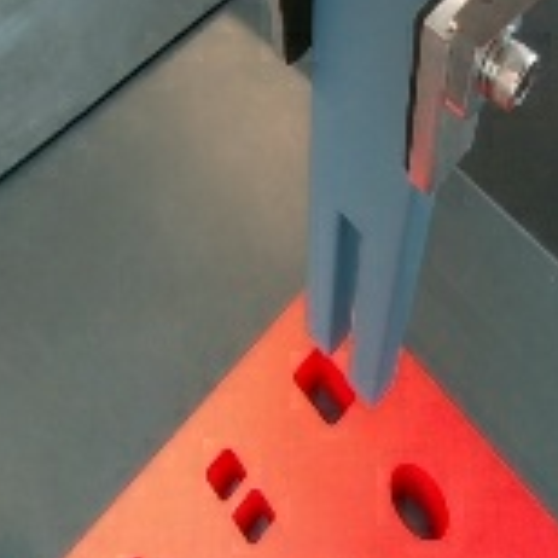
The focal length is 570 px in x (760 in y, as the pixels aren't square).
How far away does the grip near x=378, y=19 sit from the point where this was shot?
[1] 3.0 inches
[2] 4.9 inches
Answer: 2
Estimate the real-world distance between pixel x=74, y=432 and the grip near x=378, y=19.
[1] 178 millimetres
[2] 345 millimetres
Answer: 2
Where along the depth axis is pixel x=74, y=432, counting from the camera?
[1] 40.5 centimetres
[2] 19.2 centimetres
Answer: 1
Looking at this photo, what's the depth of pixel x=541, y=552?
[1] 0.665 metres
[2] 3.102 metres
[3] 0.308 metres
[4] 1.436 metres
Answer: 3
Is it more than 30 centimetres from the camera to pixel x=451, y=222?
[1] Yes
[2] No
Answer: 1
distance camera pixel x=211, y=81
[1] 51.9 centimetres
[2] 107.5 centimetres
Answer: 1
